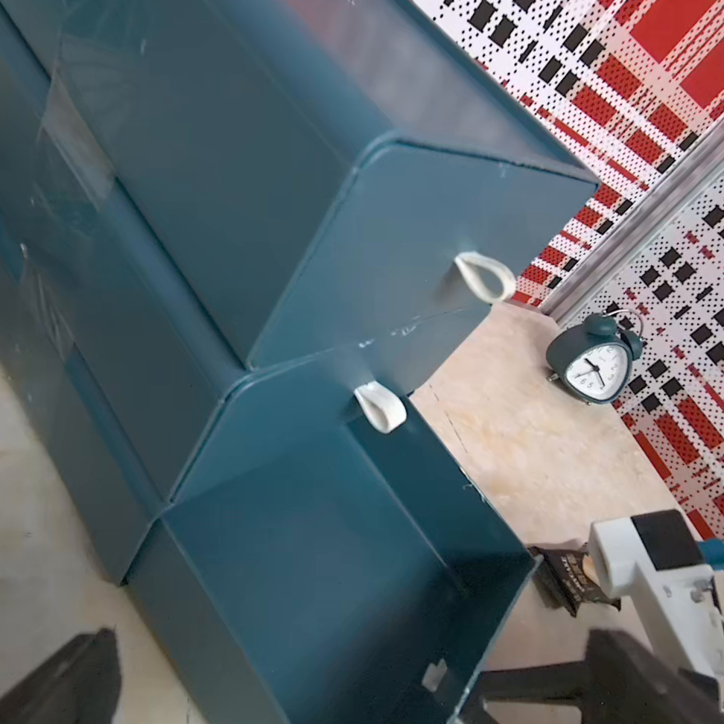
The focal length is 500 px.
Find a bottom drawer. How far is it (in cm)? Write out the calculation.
Position in the image: (327, 585)
Edges: (205, 714), (509, 530)
Size in pixels = sqrt((509 - 205)**2 + (714 - 530)**2) = 355 px
Actual size ~ 19.6 cm
Distance = focal length * actual size / size in pixels = 500 * 19.6 / 355 = 27.6 cm
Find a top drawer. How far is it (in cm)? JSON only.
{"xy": [322, 150], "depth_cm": 10.7}
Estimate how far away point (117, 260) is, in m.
0.17
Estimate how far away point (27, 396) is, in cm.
25.1
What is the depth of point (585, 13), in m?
0.51
